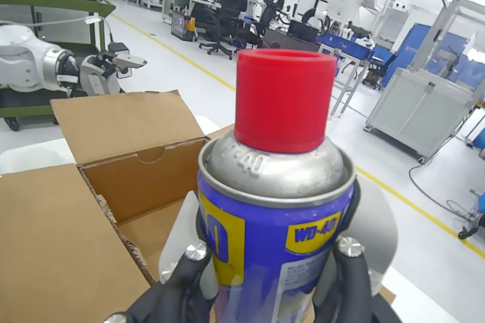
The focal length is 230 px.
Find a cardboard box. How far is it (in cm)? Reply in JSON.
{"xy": [65, 261], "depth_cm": 22.8}
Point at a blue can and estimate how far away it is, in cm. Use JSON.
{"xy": [269, 254], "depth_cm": 8.5}
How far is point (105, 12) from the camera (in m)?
1.330
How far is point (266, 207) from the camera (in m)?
0.077
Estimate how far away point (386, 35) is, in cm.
494.6
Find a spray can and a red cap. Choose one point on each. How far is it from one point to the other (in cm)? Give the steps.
Spray can: pixel (276, 185), depth ≈ 7.7 cm
Red cap: pixel (282, 87), depth ≈ 6.9 cm
Offset in the image plane ≈ 2.9 cm
Depth offset = 7.7 − 6.9 = 0.8 cm
Straight-line distance = √(offset in the image plane² + depth offset²) = √(2.9² + 0.8²) = 3.0 cm
